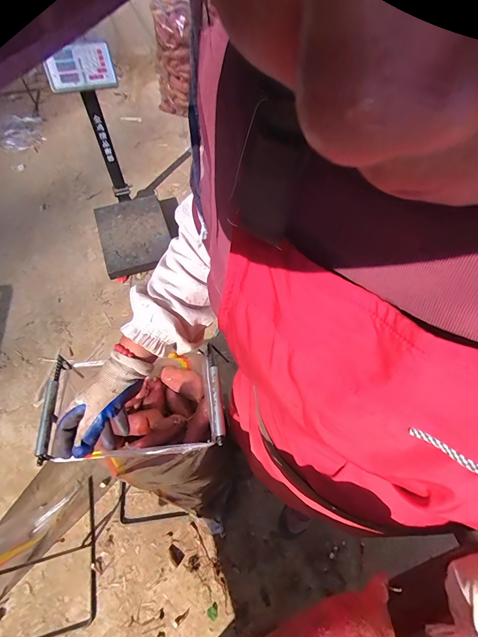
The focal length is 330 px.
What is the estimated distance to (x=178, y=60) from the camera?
1.907 meters

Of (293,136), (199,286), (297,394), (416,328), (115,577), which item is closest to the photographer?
(416,328)

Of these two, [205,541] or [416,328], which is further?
[205,541]

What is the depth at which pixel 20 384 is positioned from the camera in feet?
4.391

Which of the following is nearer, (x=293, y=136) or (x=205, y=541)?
(x=293, y=136)

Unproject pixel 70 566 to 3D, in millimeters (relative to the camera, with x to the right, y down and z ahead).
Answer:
(-524, 773, 1034)

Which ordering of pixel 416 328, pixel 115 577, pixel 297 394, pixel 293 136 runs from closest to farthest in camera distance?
pixel 416 328, pixel 293 136, pixel 297 394, pixel 115 577

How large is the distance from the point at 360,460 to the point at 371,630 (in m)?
0.089

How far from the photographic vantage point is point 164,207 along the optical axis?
173.8cm

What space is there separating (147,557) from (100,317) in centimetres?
92.7

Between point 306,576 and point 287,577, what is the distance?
5.8 centimetres

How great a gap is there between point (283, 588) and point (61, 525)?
0.730 metres

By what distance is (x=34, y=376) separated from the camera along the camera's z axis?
1.354 metres

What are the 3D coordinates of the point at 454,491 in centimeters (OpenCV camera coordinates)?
(10.7, 8.6, 16.5)

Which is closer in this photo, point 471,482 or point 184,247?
point 471,482

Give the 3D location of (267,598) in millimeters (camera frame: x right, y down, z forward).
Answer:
(86, 857, 1015)

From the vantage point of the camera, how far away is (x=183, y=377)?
81.2 centimetres

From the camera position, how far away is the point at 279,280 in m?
0.207

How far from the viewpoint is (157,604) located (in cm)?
99.5

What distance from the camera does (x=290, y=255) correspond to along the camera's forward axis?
202 mm

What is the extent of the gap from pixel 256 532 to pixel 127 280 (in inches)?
46.22

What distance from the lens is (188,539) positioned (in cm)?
107.4

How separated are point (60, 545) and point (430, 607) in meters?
1.043
